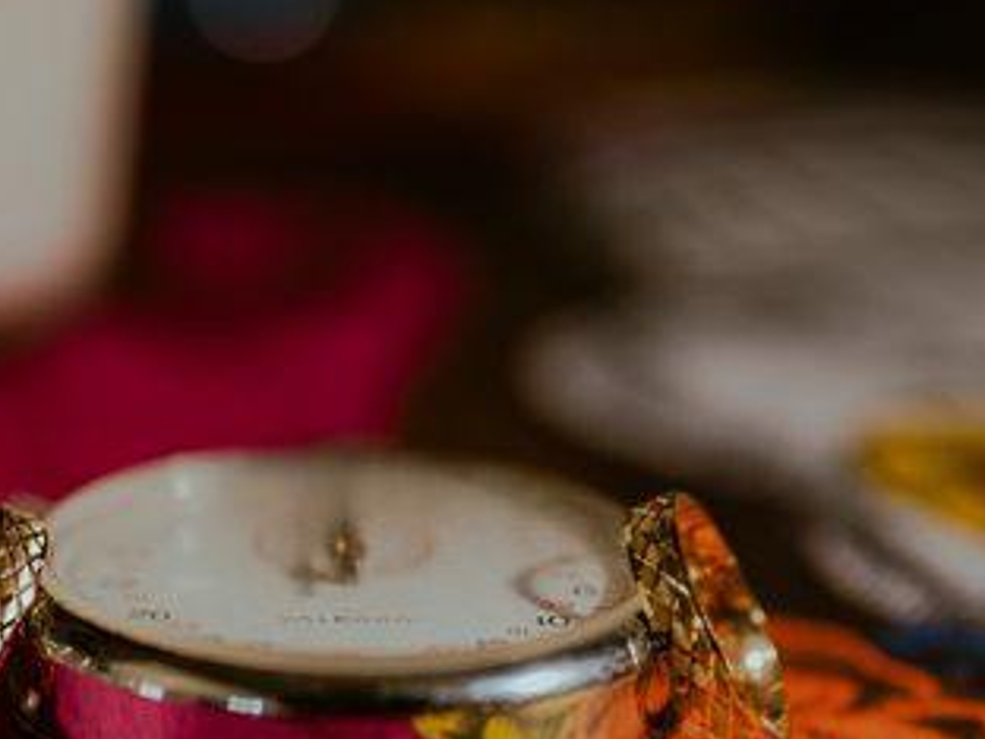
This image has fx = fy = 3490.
[request] Where along the depth axis is the white watch dial, counting from the camera in centimeters? Tell me briefly.
[reply] Looks like 19.7cm.
[request] Please tell me how long the white watch dial is. (Unit: centimeters) Tell me briefly.
[reply] Looks like 3.3cm.
